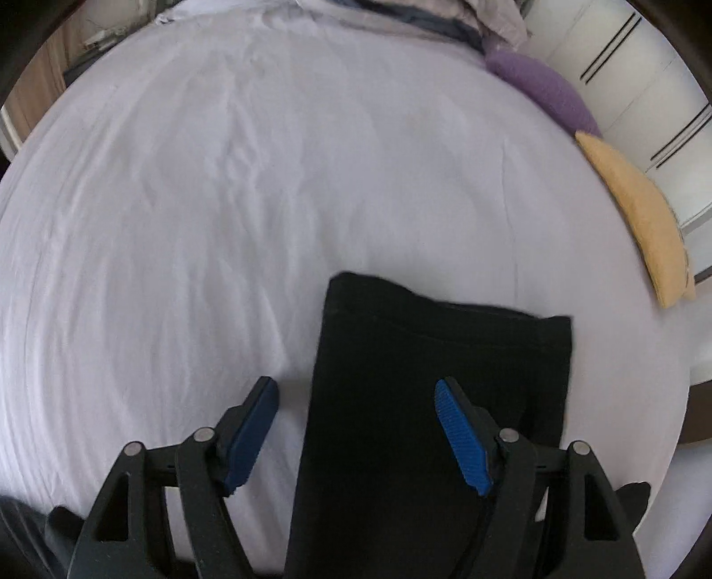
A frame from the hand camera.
Please estimate how far the sheet @ (222,200) lies from the spot at (438,351). Measure in inches. Round it.
7 inches
Please estimate how far the spot at (336,500) lies from the spot at (246,529). Measure in inches. Round it.
2 inches
Please estimate how far the spot at (290,244) lies from the spot at (301,393). Measure in inches. Round it.
3 inches
Please estimate how far the spot at (285,205) lies from the spot at (532,299). Measure in inches. Round it.
8 inches
